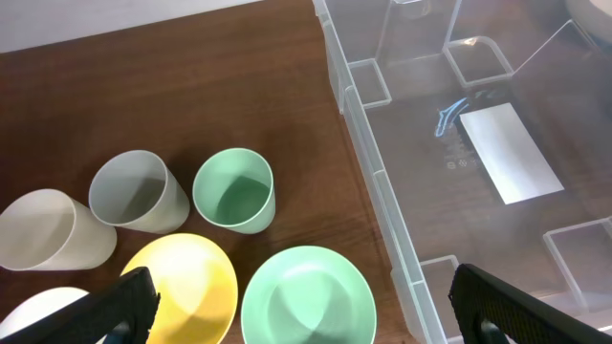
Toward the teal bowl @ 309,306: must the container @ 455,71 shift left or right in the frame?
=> left
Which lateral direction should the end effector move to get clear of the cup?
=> right
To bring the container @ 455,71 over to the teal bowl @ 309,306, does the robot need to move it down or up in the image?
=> down
